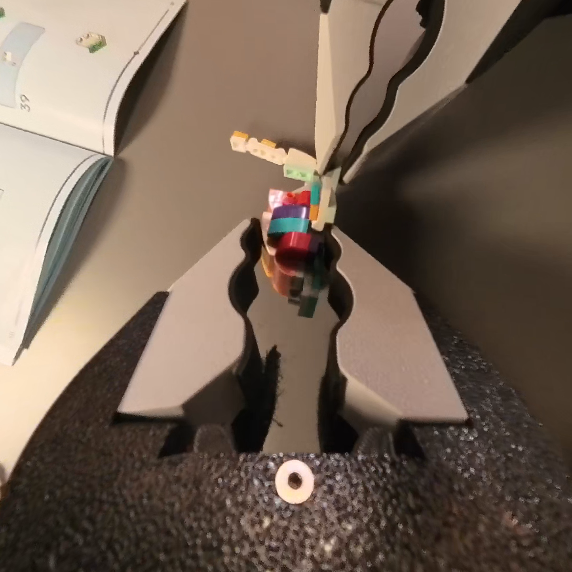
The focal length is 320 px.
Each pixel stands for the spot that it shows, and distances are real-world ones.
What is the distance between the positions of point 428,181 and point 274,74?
117 mm

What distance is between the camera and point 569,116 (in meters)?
0.178

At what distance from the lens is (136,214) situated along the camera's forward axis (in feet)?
0.605

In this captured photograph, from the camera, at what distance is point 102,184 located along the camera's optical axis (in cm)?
18.8

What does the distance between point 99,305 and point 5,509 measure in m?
0.140

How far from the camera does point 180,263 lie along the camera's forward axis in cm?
18.0

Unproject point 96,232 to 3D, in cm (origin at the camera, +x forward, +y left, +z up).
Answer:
(18.4, 10.9, 3.2)

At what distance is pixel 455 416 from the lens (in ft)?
0.213

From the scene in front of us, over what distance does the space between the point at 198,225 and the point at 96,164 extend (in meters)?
0.068

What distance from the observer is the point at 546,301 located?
0.548 ft

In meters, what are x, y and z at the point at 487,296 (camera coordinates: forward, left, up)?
(0.169, -0.107, -0.004)

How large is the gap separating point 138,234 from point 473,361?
0.571ft

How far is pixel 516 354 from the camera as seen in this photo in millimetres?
165

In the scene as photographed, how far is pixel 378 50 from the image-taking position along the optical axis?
7.47 inches

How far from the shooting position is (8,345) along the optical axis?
0.176 meters

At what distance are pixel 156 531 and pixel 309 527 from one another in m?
0.021

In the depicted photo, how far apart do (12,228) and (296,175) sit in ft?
0.507

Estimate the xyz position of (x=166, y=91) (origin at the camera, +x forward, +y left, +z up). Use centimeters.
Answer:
(19.3, 7.5, 12.4)
